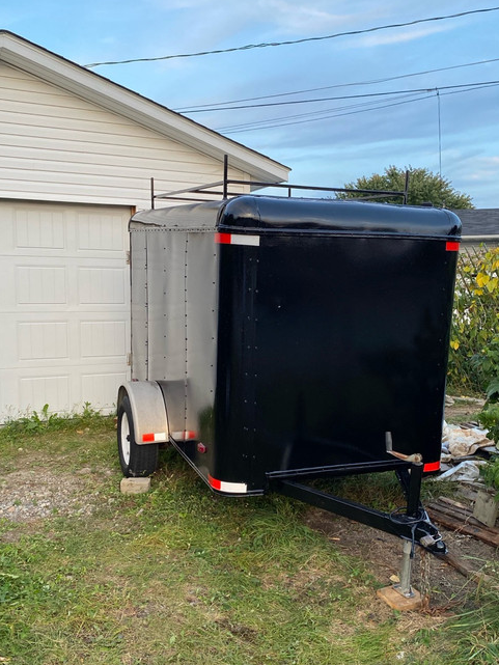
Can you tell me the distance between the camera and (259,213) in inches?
145

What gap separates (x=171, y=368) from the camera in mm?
4812

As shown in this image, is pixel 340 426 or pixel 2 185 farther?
pixel 2 185

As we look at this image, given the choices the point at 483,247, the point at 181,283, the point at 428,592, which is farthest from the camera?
the point at 483,247

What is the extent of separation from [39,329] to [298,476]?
4.32 metres

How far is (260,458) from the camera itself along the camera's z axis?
3.82 metres

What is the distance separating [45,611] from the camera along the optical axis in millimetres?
3410

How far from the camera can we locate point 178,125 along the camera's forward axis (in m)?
7.27

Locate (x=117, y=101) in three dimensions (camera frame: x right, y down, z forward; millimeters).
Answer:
(-1359, -2390, 6981)

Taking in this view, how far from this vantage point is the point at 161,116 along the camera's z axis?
719 centimetres

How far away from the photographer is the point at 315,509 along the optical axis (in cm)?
494

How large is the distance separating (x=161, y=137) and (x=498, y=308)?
4.81 metres

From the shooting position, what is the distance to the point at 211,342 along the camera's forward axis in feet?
12.6

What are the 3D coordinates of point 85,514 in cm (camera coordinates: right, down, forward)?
(-121, 134, 483)

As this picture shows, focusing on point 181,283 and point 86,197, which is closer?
point 181,283

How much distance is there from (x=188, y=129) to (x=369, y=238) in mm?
4023

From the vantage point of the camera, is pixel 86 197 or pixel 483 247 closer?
pixel 86 197

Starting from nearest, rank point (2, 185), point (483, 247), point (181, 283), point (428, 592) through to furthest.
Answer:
point (428, 592) < point (181, 283) < point (2, 185) < point (483, 247)

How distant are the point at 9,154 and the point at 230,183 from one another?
356 centimetres

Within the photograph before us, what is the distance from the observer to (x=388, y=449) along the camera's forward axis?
3.91 metres

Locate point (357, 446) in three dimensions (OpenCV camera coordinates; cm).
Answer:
(67, 71, 400)

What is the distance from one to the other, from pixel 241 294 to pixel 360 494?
222 cm

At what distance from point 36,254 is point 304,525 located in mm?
4350
